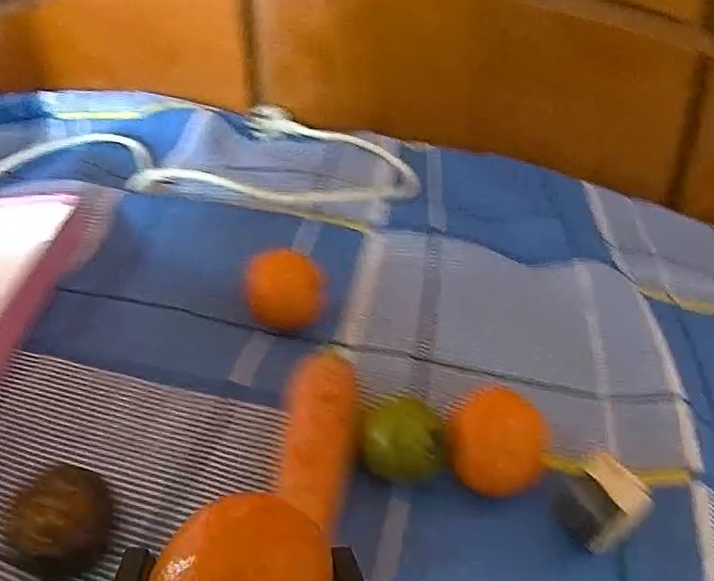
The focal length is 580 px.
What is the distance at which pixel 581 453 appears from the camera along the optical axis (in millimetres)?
230

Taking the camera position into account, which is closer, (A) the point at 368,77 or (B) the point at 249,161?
(B) the point at 249,161

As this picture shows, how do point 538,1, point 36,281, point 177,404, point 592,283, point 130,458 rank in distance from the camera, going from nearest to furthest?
point 130,458, point 177,404, point 36,281, point 592,283, point 538,1

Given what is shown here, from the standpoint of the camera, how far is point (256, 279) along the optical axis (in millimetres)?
269

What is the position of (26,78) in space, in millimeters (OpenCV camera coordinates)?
(-321, -238, 498)

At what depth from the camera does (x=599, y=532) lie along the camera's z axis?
17.7 centimetres

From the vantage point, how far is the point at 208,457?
20.9 centimetres

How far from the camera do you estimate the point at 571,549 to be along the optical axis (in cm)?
18.9

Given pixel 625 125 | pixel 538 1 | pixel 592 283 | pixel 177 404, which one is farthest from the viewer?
pixel 625 125

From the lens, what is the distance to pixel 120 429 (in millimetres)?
216

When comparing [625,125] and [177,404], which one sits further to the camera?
[625,125]

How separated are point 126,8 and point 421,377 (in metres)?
0.428

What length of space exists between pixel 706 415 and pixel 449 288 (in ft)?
0.519

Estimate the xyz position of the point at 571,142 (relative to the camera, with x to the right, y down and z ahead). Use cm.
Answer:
(19.1, -13.5, 47.4)

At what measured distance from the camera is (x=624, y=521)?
179 millimetres

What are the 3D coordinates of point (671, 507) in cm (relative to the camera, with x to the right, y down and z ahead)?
(13.8, 8.1, 20.5)

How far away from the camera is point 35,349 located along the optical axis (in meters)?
0.251

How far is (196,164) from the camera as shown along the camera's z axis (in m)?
0.420

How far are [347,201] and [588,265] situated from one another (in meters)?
0.158

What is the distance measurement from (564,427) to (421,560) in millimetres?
99

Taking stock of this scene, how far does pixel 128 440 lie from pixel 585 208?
359 millimetres

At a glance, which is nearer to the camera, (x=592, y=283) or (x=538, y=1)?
(x=592, y=283)

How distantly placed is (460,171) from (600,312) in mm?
176
